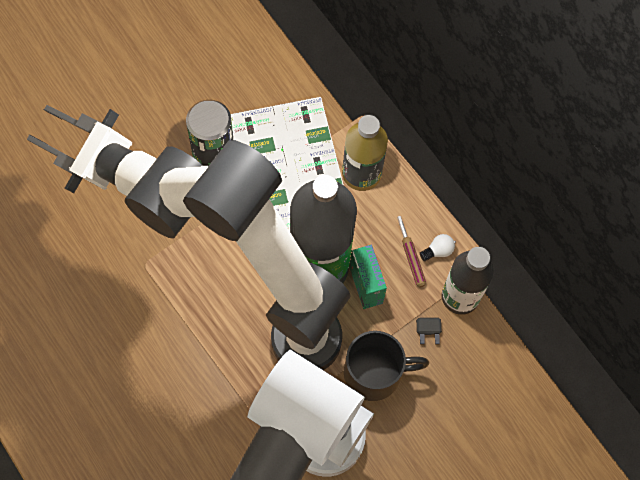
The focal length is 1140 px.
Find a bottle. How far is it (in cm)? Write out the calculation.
Location: (324, 224)
Edges: (290, 222), (353, 231)
Size in the image = √((353 - 290)² + (231 - 222)²) = 64 px
Physical size ≈ 8.3 cm
Distance = focal length · physical size / size in the image = 1140 · 8.3 / 64 = 147.8 cm
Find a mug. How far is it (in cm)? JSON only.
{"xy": [377, 365], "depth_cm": 165.8}
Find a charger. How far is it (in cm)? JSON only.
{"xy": [429, 328], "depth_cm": 167.2}
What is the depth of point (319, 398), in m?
1.136
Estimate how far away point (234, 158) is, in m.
1.269
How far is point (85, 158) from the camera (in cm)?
147.1
